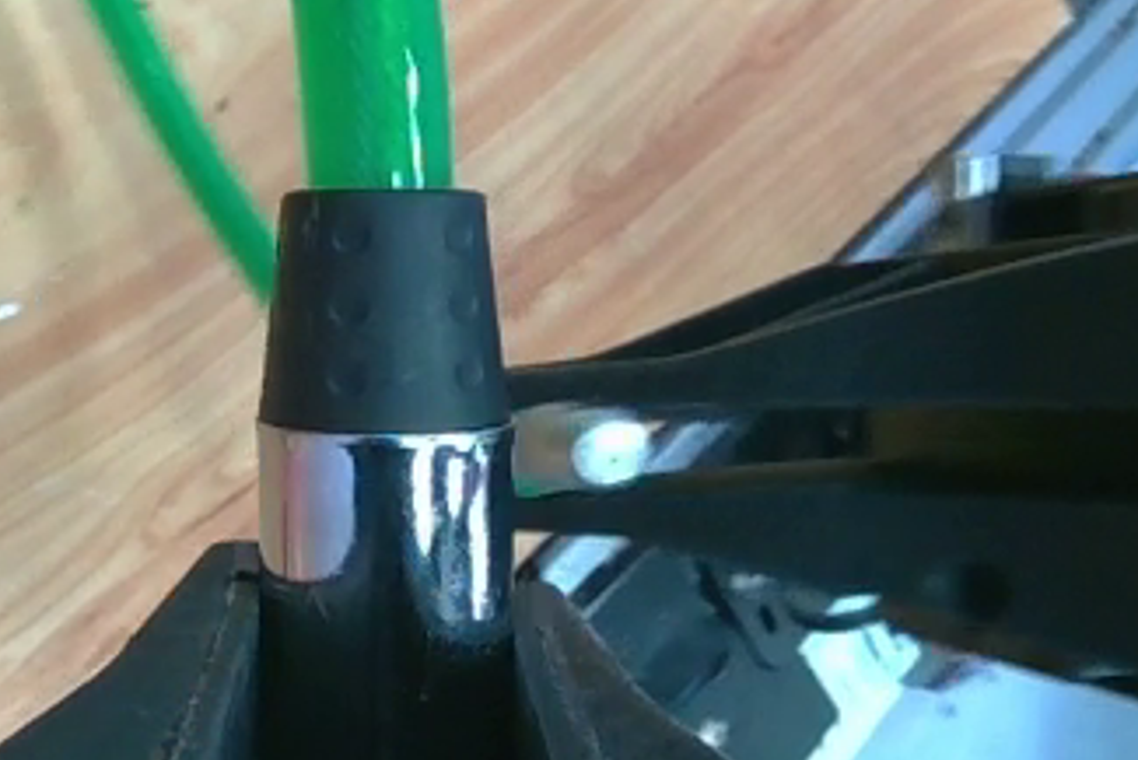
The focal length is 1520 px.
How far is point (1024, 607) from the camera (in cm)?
18.2
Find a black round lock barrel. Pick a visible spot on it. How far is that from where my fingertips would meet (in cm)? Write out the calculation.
Where the fingertips would meet: at (390, 607), depth: about 14.9 cm
Black round lock barrel: at (386, 446), depth: about 11.8 cm
Forward = object depth - fingertip depth = 11.8 - 14.9 = -3.1 cm
Right of the fingertips: about 0.0 cm
Down from the fingertips: about -1.6 cm
Distance = sqrt(forward^2 + right^2 + down^2) = sqrt((-3.1)^2 + 0.0^2 + (-1.6)^2) = 3.5 cm
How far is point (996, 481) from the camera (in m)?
0.187
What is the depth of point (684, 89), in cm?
49.3
